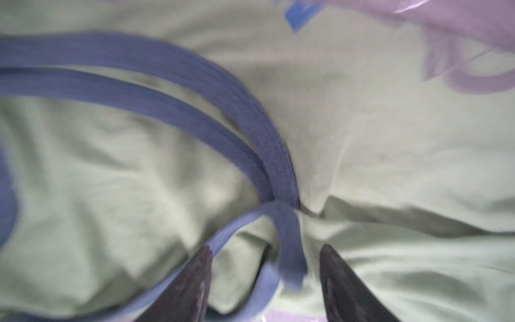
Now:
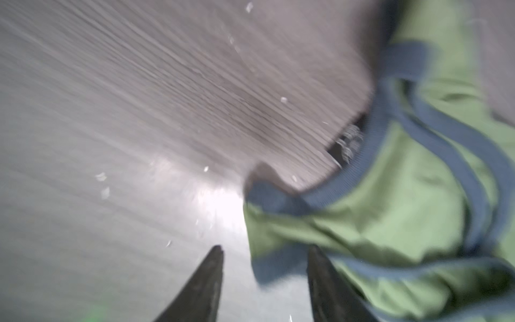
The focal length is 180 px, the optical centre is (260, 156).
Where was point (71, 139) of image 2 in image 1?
out of view
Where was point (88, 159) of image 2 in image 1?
out of view
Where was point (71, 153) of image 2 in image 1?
out of view
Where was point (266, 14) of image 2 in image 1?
out of view
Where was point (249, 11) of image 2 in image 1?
out of view
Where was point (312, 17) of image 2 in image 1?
out of view
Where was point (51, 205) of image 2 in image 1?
out of view
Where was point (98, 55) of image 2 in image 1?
out of view
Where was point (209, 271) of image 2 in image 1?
on the gripper
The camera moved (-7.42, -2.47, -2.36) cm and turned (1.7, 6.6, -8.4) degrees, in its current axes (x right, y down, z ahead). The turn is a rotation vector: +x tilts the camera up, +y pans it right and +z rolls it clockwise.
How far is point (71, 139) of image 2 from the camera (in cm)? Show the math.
Same point in image 1: out of view, so can't triangulate
Estimated depth ≈ 11.9 cm
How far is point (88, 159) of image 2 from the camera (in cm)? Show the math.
Same point in image 1: out of view, so can't triangulate
Estimated depth ≈ 12.4 cm
